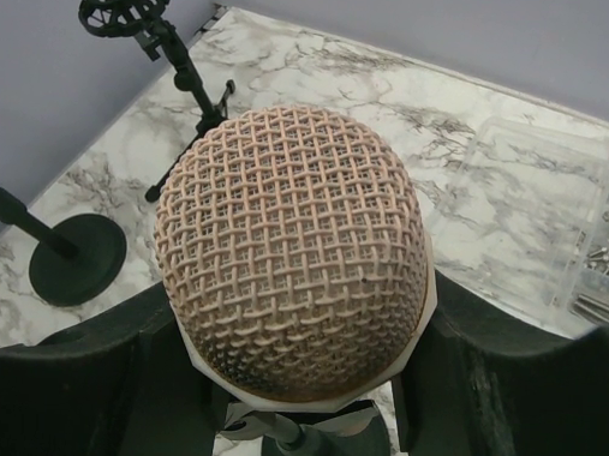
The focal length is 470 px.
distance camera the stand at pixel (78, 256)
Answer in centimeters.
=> about 52.0 centimeters
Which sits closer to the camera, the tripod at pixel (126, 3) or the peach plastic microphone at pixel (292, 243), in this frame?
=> the peach plastic microphone
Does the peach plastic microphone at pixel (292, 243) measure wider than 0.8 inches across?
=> yes
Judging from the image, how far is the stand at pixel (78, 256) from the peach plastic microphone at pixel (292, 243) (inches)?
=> about 20.8 inches
